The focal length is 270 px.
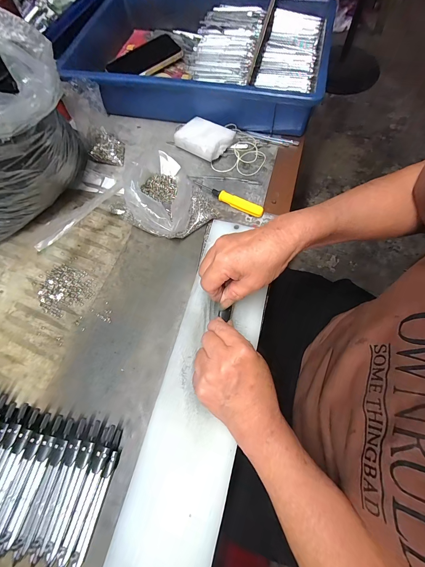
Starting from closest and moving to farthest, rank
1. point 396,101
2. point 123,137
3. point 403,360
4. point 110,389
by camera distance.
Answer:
1. point 403,360
2. point 110,389
3. point 123,137
4. point 396,101

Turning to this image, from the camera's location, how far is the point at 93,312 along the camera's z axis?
346 mm

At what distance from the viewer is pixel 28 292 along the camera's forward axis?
0.36 meters

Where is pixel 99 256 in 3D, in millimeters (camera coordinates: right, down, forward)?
(-157, -38, 378)

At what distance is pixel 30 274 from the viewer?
1.220ft

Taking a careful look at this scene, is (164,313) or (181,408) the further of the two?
(164,313)

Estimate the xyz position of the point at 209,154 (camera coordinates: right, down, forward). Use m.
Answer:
(-0.004, -0.199, 0.405)

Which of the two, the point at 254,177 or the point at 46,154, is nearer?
the point at 46,154

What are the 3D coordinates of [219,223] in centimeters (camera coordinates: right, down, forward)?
(1.0, -8.6, 37.8)

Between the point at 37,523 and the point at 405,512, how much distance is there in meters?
0.31

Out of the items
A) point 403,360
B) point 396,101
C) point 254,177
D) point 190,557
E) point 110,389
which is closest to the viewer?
point 403,360

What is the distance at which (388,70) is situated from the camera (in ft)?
4.15

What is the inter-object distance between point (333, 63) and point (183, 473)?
1769 mm

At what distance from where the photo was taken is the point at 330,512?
0.710 feet

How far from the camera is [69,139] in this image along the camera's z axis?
13.99 inches

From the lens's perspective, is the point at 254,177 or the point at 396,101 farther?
the point at 396,101

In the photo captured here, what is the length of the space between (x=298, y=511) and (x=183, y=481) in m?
0.11

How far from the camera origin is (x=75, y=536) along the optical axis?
25.6 centimetres

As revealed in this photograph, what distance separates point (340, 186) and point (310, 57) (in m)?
0.85

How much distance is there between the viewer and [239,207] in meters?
0.39

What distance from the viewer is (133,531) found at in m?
0.26

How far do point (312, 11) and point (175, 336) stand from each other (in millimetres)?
614

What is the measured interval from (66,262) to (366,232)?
382 millimetres
